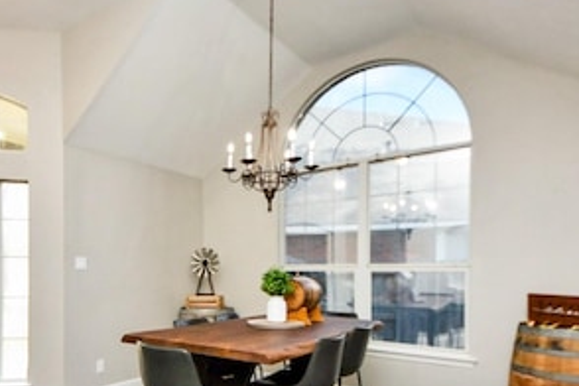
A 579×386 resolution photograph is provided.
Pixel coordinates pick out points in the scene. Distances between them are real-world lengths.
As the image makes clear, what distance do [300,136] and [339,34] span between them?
3.15 feet

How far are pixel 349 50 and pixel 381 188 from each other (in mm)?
1251

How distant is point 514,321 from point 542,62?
1.77 m

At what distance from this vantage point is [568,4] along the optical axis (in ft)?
9.08

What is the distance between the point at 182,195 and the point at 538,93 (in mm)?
3080

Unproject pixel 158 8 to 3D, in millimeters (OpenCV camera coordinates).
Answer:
(-951, -1230, 3273)

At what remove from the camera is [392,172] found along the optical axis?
4165 mm

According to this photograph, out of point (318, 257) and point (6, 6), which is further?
point (318, 257)

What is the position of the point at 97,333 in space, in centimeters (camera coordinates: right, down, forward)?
(-172, 126, 365)

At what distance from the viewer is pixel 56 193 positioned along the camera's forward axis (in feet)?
11.4

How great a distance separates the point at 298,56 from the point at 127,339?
3.12 meters

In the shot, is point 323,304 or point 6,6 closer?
point 6,6

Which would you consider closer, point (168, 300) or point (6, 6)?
point (6, 6)

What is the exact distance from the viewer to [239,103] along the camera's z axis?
4.60 m

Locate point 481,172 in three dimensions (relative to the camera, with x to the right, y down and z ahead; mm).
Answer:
(1357, -91, 3816)

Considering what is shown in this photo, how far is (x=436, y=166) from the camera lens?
13.2ft

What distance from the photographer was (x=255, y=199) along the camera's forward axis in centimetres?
465

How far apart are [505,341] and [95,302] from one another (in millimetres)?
3237

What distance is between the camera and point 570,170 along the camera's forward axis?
3549 millimetres

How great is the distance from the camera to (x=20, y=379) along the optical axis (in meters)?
3.18

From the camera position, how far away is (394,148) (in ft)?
13.7
